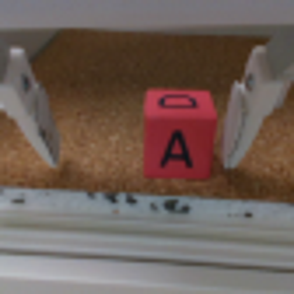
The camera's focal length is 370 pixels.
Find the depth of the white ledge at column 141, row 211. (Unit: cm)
Approximately 18.9 centimeters.
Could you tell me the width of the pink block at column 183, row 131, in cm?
roughly 3.2 centimeters
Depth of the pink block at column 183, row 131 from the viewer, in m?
The camera is 0.178 meters from the pink block at column 183, row 131.
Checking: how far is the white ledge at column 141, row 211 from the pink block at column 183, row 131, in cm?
4.7 centimeters
